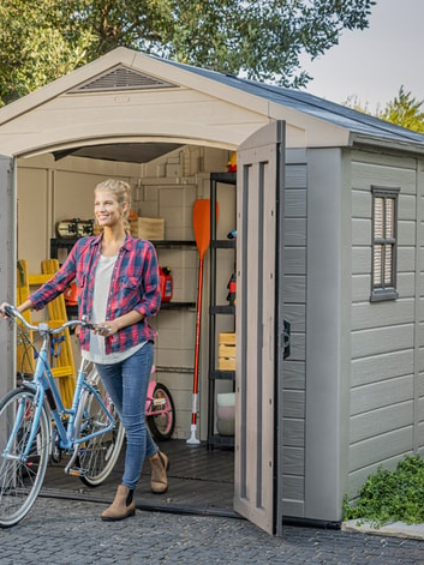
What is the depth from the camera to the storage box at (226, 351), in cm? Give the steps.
Edge pixels: (227, 332), (226, 371)
Real size across the line of sight ≈ 30.4 cm
Apparent size = √((227 − 226)² + (371 − 332)²) = 39 px
Focal length ≈ 1100 px
Distance = focal length × real size / apparent size = 1100 × 30.4 / 39 = 857.4 cm
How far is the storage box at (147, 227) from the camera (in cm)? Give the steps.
Edge pixels: (129, 227), (164, 229)
Real size across the line of sight ≈ 28.1 cm
Apparent size = √((164 − 129)² + (229 − 227)²) = 35 px
Distance = focal length × real size / apparent size = 1100 × 28.1 / 35 = 883.1 cm
